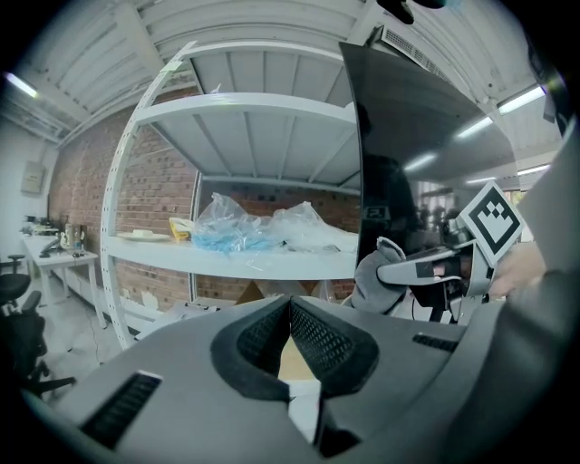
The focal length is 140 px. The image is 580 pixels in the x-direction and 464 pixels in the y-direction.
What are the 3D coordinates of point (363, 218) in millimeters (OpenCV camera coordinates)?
(141, -15, 238)

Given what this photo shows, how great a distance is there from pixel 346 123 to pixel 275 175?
57.6cm

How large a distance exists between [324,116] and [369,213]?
0.988ft

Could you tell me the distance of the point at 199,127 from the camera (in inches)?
15.05

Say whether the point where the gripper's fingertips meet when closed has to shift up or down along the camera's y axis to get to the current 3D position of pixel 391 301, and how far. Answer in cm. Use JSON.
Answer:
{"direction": "down", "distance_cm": 4.8}

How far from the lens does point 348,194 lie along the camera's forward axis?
1.031 meters

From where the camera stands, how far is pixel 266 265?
27.2 cm

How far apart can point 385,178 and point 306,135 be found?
355mm

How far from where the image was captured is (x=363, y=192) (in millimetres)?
236

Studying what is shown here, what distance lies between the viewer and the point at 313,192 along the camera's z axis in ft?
3.254

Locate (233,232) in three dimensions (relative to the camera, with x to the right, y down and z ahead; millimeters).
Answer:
(-119, 13, 282)

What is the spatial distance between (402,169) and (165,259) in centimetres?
55.2

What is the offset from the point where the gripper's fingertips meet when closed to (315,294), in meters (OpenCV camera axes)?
(0.076, 0.159, 0.285)

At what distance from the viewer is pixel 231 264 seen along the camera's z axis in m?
0.260

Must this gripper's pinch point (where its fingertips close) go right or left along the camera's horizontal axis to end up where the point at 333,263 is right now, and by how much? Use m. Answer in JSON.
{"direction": "right", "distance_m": 0.092}

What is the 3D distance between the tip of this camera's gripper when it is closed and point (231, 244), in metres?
0.201

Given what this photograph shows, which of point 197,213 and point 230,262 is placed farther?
point 197,213

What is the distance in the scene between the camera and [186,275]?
32.46 inches

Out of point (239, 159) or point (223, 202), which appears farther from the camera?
point (239, 159)

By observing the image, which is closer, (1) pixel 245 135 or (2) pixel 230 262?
(2) pixel 230 262

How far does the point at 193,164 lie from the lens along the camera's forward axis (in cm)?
65.8

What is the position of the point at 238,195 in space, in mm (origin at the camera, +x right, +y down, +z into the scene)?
(-352, -221, 921)

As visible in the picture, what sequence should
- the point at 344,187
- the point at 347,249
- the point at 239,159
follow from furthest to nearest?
the point at 344,187
the point at 239,159
the point at 347,249

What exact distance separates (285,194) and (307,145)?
47.0 centimetres

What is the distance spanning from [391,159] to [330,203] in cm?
78.7

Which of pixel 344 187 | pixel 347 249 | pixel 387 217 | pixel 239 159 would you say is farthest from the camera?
pixel 344 187

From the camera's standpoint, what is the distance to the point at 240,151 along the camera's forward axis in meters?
0.582
